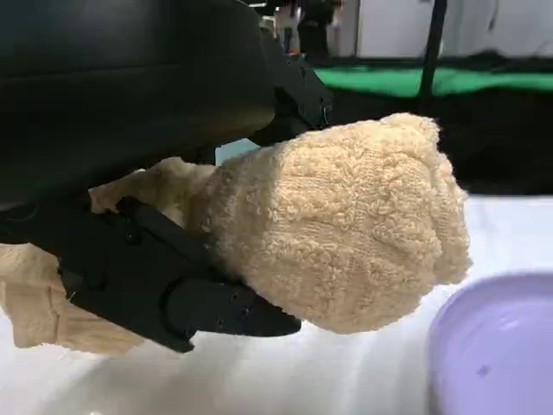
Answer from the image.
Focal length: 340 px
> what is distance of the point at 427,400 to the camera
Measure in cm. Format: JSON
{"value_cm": 16.8}
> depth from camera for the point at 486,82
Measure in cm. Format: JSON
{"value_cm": 68.8}
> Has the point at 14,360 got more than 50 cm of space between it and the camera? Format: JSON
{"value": false}
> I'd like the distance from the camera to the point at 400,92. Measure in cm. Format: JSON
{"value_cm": 82.7}
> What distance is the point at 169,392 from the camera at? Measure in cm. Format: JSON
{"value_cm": 18.2}
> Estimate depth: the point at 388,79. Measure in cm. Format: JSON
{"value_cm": 83.9}
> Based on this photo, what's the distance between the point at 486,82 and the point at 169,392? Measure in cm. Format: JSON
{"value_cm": 78.4}
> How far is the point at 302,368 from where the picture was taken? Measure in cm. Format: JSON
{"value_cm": 19.1}
